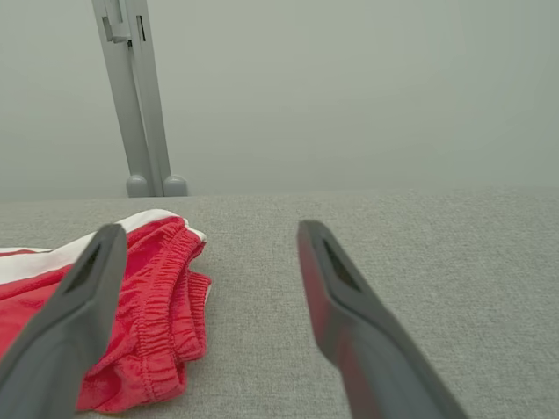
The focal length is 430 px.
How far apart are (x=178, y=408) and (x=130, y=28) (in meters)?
0.538

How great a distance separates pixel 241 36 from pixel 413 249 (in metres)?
0.398

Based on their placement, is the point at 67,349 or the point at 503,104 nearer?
the point at 67,349

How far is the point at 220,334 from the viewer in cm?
27.5

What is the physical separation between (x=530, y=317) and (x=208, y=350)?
0.657 feet

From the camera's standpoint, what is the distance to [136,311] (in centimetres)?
23.2

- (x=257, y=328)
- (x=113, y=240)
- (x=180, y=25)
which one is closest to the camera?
(x=113, y=240)

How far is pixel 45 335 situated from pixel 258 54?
0.599 meters

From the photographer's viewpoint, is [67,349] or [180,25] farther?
[180,25]

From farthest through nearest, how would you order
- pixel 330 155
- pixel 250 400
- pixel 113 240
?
pixel 330 155 → pixel 250 400 → pixel 113 240

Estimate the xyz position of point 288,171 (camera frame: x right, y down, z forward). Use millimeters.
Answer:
(15, -61, 722)

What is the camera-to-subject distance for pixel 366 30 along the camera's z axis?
611 mm

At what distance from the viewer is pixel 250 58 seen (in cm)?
62.1

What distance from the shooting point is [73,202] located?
423 millimetres

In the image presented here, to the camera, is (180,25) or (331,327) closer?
(331,327)

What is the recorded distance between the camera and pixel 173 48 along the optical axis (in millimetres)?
609

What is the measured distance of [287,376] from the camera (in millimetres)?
253

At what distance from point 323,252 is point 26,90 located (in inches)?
27.58

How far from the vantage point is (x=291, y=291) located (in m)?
0.310

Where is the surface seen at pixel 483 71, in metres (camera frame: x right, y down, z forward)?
(0.277, -0.190, 0.652)

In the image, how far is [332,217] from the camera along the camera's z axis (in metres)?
0.399

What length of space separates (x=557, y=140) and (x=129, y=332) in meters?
0.708

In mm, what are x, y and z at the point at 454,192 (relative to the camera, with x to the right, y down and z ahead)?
(160, -16, 439)
